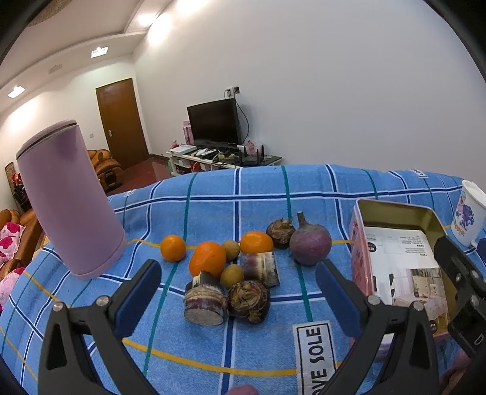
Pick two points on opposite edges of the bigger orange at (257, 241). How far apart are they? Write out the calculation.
Physical size ≈ 4.0 cm
Edges: (240, 243), (272, 240)
Size in the image = √((272 - 240)² + (243 - 240)²) = 32 px
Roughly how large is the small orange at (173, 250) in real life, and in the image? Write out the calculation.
Physical size ≈ 3.7 cm
Edges: (173, 234), (173, 262)
Size in the image = 262 - 234 = 28 px
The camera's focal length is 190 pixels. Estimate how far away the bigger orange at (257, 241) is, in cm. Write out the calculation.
Distance from the camera = focal length × physical size / size in the image = 190 × 4.0 / 32 = 23.8 cm
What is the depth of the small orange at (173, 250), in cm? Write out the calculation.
Distance from the camera = focal length × physical size / size in the image = 190 × 3.7 / 28 = 25.1 cm
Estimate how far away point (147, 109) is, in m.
3.13
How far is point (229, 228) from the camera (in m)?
0.27
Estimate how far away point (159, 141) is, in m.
3.27
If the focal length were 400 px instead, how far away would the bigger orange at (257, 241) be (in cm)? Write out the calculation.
Distance from the camera = focal length × physical size / size in the image = 400 × 4.0 / 32 = 50.0 cm
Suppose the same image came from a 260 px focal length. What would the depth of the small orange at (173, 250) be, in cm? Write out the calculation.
Distance from the camera = focal length × physical size / size in the image = 260 × 3.7 / 28 = 34.4 cm
